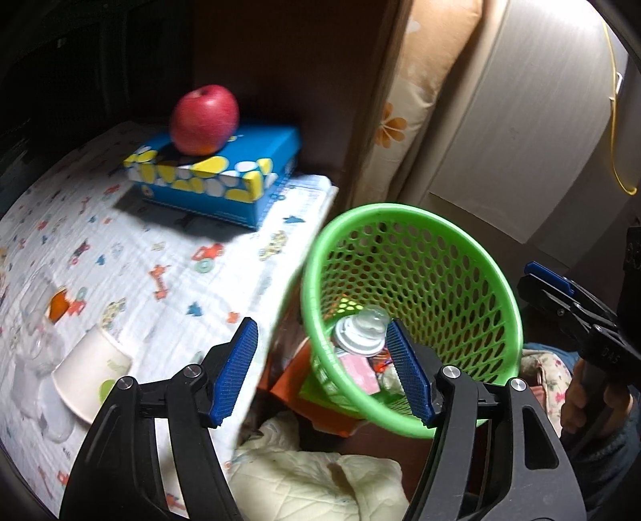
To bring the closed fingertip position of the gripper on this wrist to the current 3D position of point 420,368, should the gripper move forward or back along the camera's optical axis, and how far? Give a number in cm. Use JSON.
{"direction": "back", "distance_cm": 5.2}

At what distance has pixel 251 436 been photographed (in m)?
0.33

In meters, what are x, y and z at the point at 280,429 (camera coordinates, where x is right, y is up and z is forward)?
(-0.092, -0.370, 0.437)

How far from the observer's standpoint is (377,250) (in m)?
0.34

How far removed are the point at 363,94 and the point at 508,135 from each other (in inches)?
15.27

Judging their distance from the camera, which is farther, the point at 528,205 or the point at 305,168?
the point at 528,205

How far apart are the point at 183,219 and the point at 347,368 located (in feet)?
1.08

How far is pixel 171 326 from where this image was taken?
0.696ft

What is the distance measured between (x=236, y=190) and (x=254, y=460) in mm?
355

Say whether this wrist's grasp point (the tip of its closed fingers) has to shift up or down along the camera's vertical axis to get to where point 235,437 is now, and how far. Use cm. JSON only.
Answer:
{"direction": "down", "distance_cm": 11.8}

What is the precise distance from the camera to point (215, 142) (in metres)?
0.24

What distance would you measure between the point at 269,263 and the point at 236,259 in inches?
1.54

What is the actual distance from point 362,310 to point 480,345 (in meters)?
0.21

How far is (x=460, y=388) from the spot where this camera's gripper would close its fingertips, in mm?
81

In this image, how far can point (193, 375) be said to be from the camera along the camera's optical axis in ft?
0.23

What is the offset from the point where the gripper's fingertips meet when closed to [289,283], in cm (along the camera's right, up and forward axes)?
(-3.5, 0.8, 13.1)

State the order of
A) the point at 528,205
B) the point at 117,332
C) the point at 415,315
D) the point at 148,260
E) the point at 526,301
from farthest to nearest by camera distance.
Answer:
the point at 528,205 > the point at 415,315 > the point at 148,260 > the point at 117,332 > the point at 526,301

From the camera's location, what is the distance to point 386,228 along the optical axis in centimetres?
31.5

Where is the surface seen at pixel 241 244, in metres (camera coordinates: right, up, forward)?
(-0.097, 0.017, 0.287)

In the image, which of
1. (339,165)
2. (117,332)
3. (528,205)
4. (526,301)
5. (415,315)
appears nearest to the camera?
(526,301)

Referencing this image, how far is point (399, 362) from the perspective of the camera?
0.324 ft

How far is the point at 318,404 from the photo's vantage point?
413 millimetres

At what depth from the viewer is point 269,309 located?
23.7cm

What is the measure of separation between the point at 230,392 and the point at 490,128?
623 mm

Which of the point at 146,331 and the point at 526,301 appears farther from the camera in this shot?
the point at 146,331

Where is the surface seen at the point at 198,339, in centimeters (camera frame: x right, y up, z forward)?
(-12.1, -7.9, 21.0)

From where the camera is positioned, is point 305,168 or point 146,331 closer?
point 146,331
